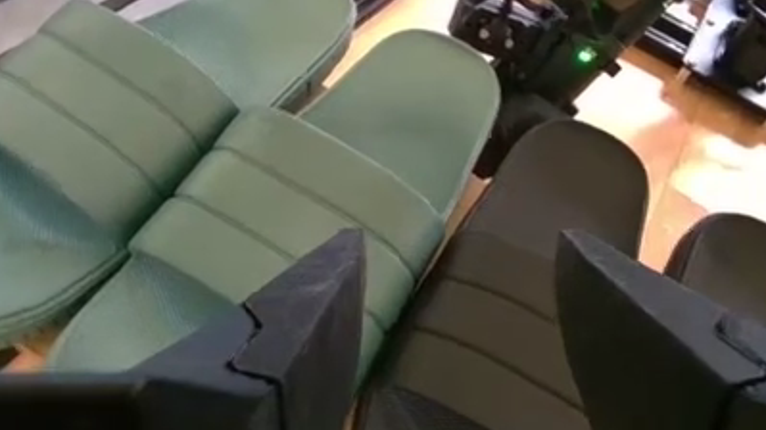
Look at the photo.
For alignment with the strap seen at <98, 106>, would you move the gripper left or right?
Left

How much farther forward along the gripper's axis is the black slide seen at <469, 415> than the fingertips? No need to be exact.
0.06 m

vertical gripper-frame offset to the black slide seen at <469, 415>? No need to be exact.
Down: 0.09 m

Estimate the camera's range to the green slide seen at <12, 210>. No need to be exact.
0.21 m

In order to align with the green slide seen at <12, 210>, should the arm translate left or right?
Left

